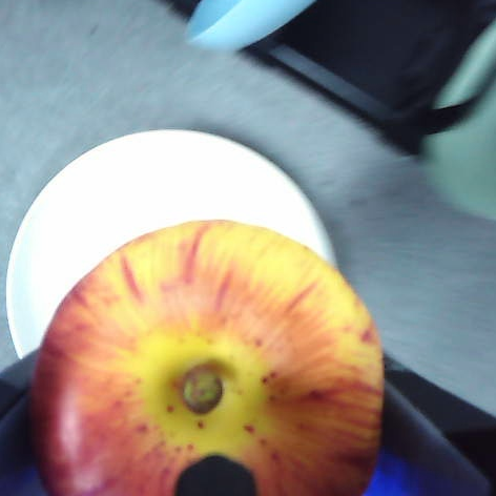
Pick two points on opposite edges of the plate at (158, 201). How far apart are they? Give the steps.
Real size ≈ 18.6 cm
Opposite edges: (8, 265), (292, 181)
Apparent size = √((292 - 8)² + (265 - 181)²) = 296 px
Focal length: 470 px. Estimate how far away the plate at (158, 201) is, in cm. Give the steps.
Distance = focal length × real size / apparent size = 470 × 18.6 / 296 = 29.5 cm
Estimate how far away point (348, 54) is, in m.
0.32
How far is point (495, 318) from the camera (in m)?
0.30
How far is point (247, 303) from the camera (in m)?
0.09
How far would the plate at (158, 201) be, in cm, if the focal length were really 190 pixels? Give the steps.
Distance = focal length × real size / apparent size = 190 × 18.6 / 296 = 11.9 cm
